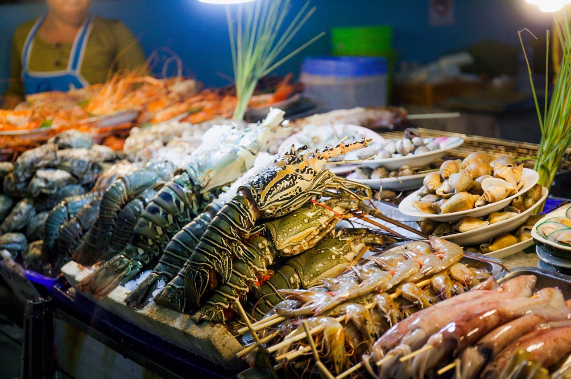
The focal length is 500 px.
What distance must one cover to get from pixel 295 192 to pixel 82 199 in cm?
183

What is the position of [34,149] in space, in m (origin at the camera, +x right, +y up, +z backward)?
(-1.90, 0.31, -3.78)

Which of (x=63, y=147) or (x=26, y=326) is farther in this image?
(x=63, y=147)

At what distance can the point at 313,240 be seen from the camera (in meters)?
2.13

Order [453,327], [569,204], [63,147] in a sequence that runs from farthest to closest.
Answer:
[63,147]
[569,204]
[453,327]

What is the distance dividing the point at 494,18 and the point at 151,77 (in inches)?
170

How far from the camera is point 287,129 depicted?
2.93 m

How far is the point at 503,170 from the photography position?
2.22 meters

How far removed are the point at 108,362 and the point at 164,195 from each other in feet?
2.80

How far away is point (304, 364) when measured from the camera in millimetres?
1503

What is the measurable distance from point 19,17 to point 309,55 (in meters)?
3.56

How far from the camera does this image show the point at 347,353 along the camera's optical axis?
1.50m

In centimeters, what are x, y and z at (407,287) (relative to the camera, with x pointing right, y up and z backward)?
(41, -33, -167)

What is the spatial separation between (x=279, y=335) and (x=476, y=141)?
239 cm

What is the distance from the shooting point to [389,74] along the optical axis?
6.69m

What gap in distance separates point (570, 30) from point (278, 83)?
3.62 m

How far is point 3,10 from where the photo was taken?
230 inches

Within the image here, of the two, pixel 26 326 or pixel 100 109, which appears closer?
pixel 26 326

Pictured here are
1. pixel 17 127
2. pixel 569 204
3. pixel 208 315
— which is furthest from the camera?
pixel 17 127

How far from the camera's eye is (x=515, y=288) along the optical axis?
1564 millimetres

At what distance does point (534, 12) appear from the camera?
5004 mm

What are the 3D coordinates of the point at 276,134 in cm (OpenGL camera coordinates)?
(-6, 34, -311)

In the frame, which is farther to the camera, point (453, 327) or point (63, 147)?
point (63, 147)
